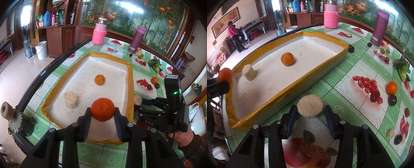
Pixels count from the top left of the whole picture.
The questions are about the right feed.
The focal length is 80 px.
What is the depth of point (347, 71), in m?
0.17
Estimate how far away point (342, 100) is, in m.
0.13
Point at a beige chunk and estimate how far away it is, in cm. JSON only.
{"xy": [310, 107], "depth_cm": 10.3}
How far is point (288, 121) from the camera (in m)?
0.08
